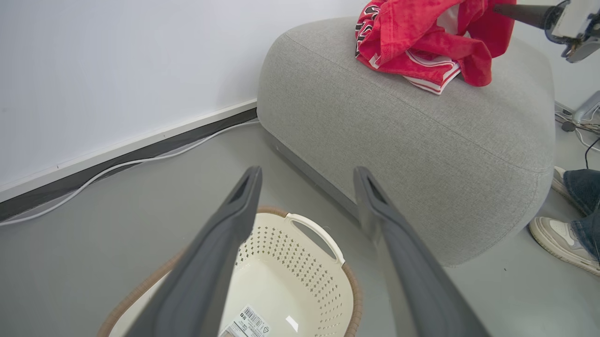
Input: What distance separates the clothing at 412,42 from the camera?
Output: 0.292 m
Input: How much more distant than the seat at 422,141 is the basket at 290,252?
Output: 0.070 m
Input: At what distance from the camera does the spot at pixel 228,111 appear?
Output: 0.592 m
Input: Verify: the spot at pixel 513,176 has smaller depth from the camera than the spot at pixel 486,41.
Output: yes
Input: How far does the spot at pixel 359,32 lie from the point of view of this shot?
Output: 0.355 m
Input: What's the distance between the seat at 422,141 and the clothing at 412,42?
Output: 0.129 m
